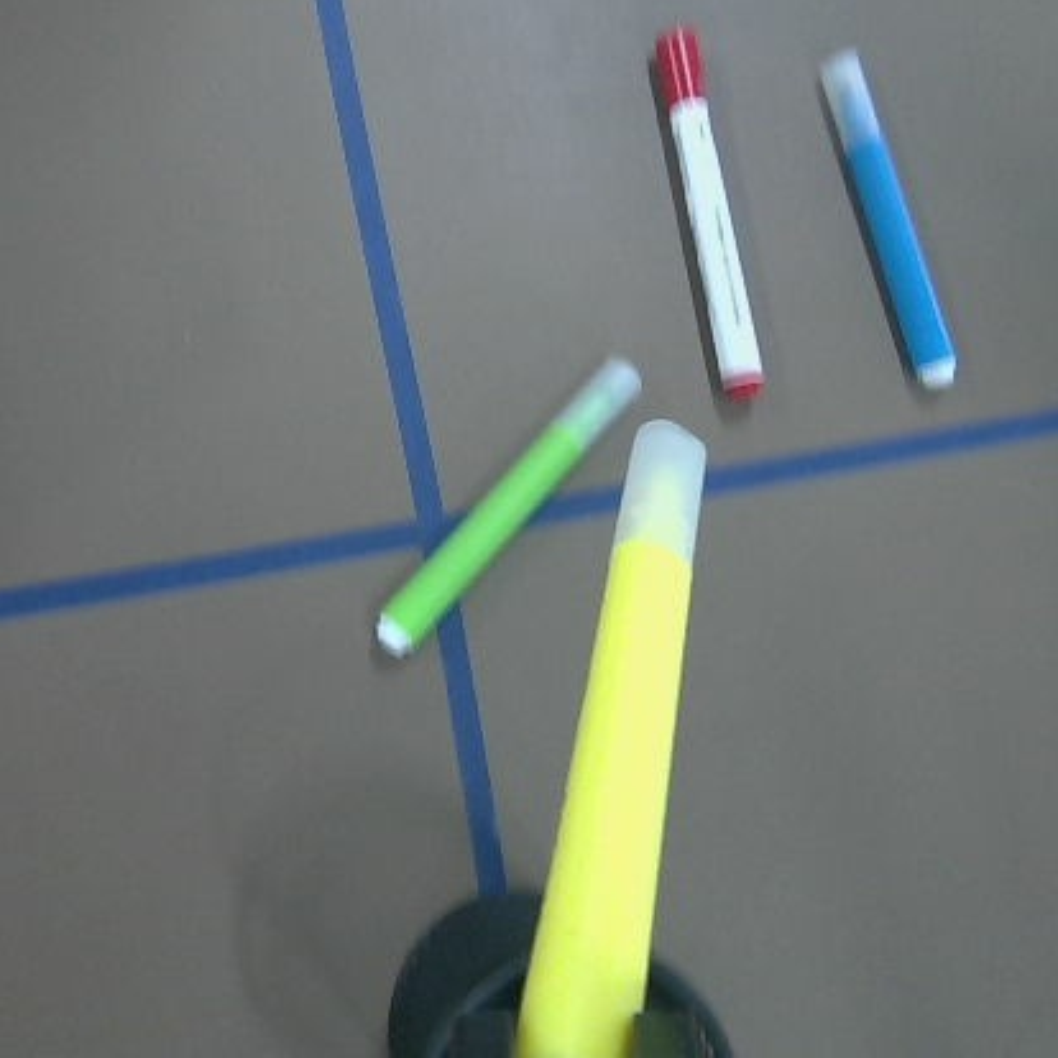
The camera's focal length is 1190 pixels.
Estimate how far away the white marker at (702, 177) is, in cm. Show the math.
True size ≈ 14.5 cm
Opposite edges: (673, 30), (746, 398)
Size in the image = √((746 − 673)² + (398 − 30)²) = 375 px
Distance = focal length × true size / size in the image = 1190 × 14.5 / 375 = 46.0 cm
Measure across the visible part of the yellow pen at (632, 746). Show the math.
True size ≈ 1.4 cm
Opposite edges: (577, 736), (669, 754)
Size in the image = √((669 − 577)² + (754 − 736)²) = 94 px
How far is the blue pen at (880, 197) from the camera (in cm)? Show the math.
True size ≈ 13.9 cm
Opposite edges: (835, 56), (942, 387)
Size in the image = √((942 − 835)² + (387 − 56)²) = 348 px
Distance = focal length × true size / size in the image = 1190 × 13.9 / 348 = 47.5 cm
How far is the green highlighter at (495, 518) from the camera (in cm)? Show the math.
True size ≈ 13.6 cm
Opposite edges: (384, 645), (631, 365)
Size in the image = √((631 − 384)² + (645 − 365)²) = 373 px
Distance = focal length × true size / size in the image = 1190 × 13.6 / 373 = 43.4 cm
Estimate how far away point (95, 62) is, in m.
0.433
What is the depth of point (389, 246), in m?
0.440
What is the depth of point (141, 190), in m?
0.429
